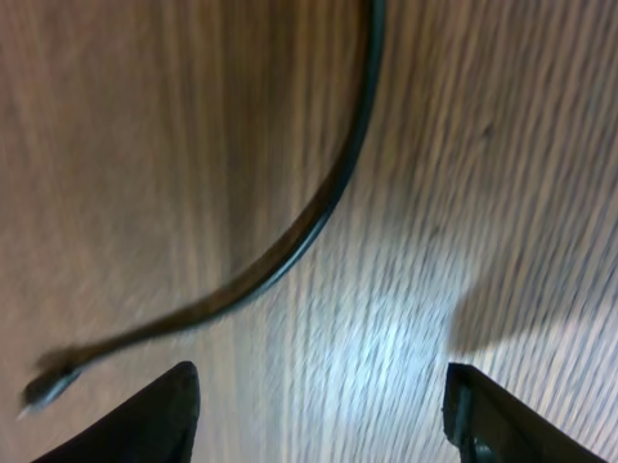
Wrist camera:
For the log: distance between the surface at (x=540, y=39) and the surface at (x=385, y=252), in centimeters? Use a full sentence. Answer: The real-world distance between the surface at (x=540, y=39) and the surface at (x=385, y=252) is approximately 5.3 cm.
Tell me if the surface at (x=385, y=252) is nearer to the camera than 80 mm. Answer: No
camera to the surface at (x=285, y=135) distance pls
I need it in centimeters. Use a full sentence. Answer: The surface at (x=285, y=135) has a depth from the camera of 9.5 cm.
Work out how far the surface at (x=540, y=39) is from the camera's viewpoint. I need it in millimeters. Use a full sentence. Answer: Along the camera's viewing axis, the surface at (x=540, y=39) is 73 mm out.
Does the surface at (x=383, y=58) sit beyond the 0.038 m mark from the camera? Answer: Yes
